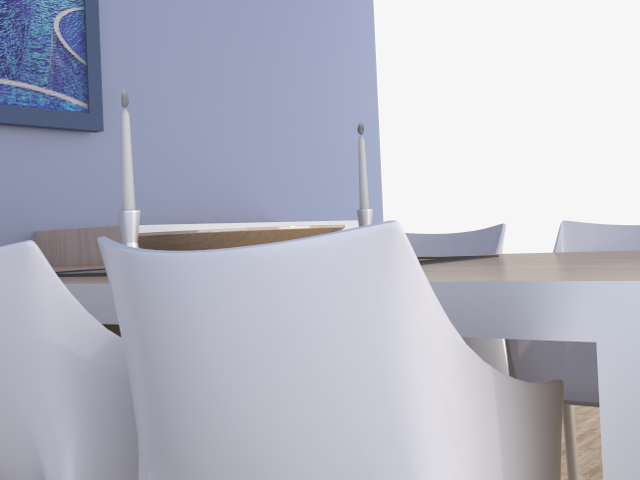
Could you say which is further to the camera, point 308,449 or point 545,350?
point 545,350

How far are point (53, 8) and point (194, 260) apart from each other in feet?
7.94

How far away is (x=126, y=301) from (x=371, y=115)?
12.5 feet

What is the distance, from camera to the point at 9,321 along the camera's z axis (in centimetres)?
120

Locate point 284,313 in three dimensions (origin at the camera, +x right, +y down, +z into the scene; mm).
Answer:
(-35, 72, 869)

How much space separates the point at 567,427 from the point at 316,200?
7.41 ft

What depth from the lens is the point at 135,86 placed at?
3414mm

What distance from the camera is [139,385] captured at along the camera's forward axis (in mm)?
1055

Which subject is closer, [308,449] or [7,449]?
[308,449]

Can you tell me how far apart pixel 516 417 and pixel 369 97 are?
151 inches

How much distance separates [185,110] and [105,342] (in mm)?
2471

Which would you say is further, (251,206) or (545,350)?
(251,206)

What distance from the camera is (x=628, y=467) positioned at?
945 millimetres

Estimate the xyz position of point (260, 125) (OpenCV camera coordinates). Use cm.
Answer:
(-27, -52, 400)

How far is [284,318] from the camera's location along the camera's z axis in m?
0.87

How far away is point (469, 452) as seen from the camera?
0.91m

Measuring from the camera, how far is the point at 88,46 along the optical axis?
3152 millimetres

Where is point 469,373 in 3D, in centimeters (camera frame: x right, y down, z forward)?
(15, 14, 92)

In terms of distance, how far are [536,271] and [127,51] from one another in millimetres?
2524

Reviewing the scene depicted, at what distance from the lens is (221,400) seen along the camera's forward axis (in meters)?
0.93

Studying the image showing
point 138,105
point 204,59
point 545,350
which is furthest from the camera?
point 204,59

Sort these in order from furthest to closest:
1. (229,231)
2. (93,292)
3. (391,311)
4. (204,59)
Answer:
(204,59), (229,231), (93,292), (391,311)

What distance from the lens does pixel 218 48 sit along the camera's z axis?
3793 millimetres
